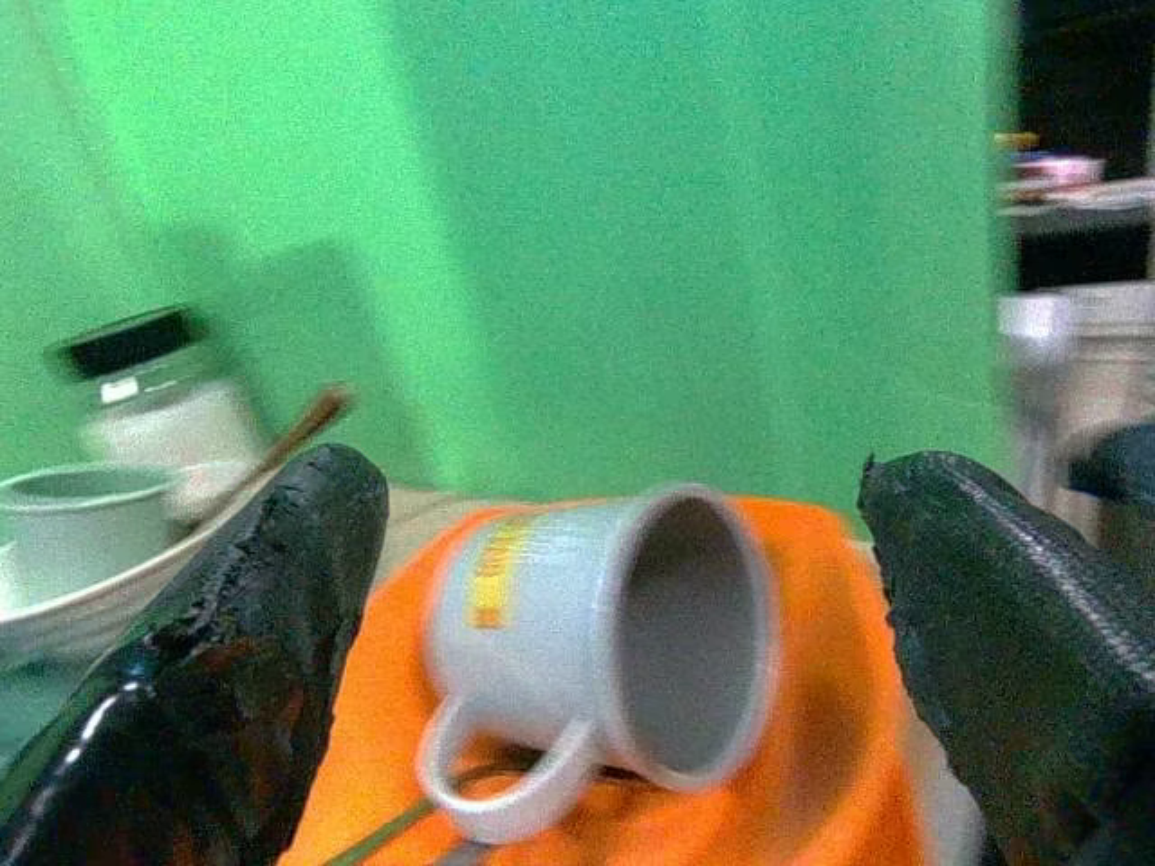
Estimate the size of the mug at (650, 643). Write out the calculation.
True size ~ 9.9 cm
Edge pixels: (444, 695), (775, 612)
Size in the image = sqrt((775 - 444)**2 + (695 - 612)**2) = 341 px
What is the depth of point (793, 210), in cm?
26.1
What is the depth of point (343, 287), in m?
0.450
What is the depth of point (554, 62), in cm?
29.6
